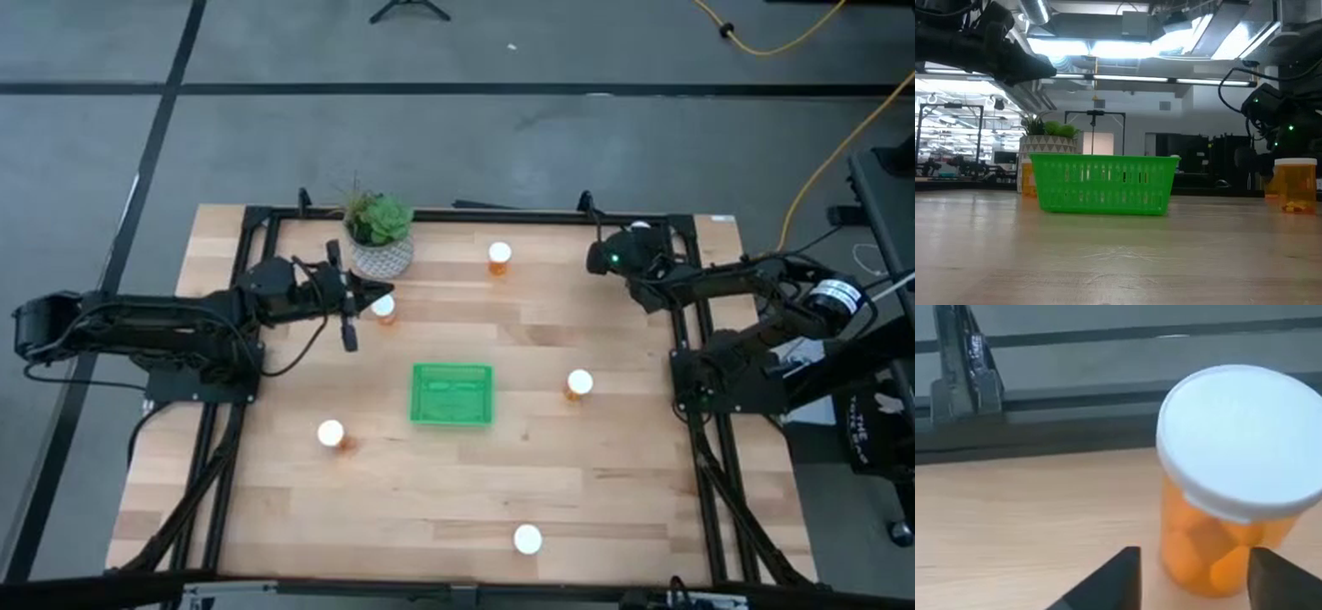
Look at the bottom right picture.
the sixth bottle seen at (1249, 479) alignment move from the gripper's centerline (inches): right: 0.4 and up: 1.1
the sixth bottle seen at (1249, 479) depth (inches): 3.7
